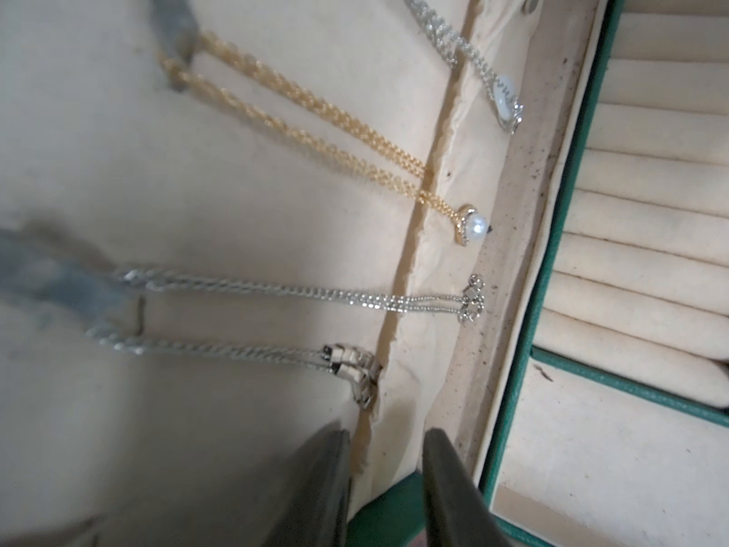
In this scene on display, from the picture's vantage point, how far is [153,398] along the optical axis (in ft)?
0.210

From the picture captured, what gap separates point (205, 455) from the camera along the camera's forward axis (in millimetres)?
74

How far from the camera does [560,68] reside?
0.117 meters

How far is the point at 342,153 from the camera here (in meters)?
0.076

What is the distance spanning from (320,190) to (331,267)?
0.068 feet

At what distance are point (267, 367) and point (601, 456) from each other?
0.135 meters

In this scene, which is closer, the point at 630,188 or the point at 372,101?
the point at 372,101

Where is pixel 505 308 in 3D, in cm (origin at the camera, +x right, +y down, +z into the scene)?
(5.8, 1.4, 12.2)

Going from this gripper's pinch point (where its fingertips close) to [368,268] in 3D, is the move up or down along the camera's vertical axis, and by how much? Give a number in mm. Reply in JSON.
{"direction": "up", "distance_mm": 52}

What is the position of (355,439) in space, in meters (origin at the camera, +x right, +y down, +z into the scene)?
(-0.003, 0.057, 0.114)

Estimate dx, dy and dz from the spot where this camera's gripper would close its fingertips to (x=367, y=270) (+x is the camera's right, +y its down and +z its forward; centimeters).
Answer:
(-0.5, -5.1, 0.3)

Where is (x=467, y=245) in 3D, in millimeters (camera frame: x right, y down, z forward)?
(44, -11, 127)

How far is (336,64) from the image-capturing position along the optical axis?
2.65 inches

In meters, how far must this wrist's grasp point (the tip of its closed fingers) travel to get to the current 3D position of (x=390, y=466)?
0.038

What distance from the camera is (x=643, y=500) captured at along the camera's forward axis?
113 millimetres

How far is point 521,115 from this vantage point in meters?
0.121

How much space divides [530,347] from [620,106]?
3.68 inches

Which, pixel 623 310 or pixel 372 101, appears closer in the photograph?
pixel 372 101

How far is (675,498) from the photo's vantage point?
109mm

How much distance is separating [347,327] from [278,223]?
0.040 meters

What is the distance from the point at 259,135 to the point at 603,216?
12.4cm

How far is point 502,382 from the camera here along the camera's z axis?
0.123 meters

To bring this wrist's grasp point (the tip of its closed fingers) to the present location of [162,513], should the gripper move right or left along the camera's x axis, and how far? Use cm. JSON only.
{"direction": "left", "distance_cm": 5.0}

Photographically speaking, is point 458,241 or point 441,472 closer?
point 441,472

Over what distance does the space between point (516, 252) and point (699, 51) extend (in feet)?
0.300
